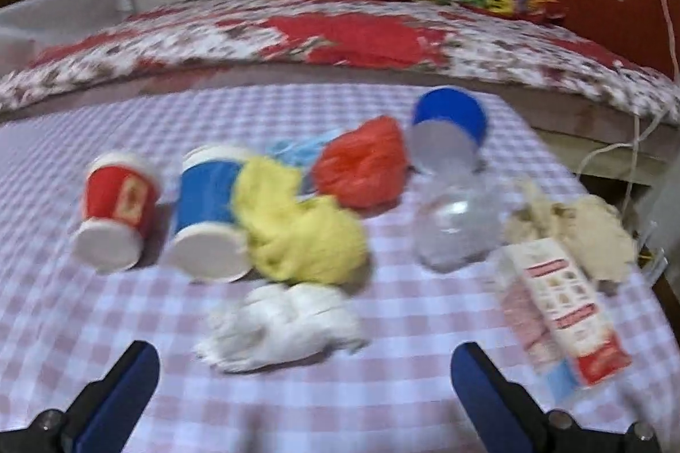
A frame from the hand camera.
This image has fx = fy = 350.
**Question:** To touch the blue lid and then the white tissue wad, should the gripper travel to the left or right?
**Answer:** left

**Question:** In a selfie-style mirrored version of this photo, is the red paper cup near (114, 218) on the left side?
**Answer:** no

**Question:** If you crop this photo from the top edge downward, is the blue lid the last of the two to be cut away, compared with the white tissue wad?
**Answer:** no

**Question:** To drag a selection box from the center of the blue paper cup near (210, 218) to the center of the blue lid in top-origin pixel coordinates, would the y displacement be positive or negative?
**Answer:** negative

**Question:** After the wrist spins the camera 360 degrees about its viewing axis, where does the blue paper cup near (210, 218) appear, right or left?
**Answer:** left

